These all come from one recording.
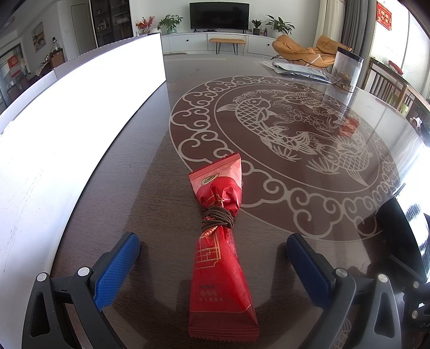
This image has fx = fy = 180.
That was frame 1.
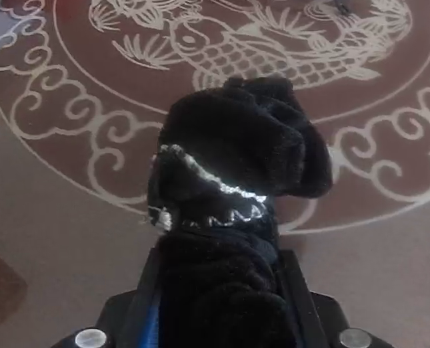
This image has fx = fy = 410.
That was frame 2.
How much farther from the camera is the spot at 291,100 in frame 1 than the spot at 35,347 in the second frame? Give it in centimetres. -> 10.5 centimetres
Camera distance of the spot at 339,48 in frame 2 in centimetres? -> about 20.6 centimetres
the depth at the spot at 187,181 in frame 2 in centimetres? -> about 11.1 centimetres
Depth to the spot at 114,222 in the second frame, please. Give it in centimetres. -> about 17.2 centimetres
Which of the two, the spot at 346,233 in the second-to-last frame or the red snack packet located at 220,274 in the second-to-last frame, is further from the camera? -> the spot at 346,233 in the second-to-last frame
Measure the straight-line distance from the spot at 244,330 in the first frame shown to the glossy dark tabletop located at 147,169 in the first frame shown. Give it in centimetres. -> about 14.7 centimetres
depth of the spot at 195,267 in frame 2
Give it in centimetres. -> about 10.0 centimetres
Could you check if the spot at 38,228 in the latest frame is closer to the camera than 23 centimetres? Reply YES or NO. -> YES
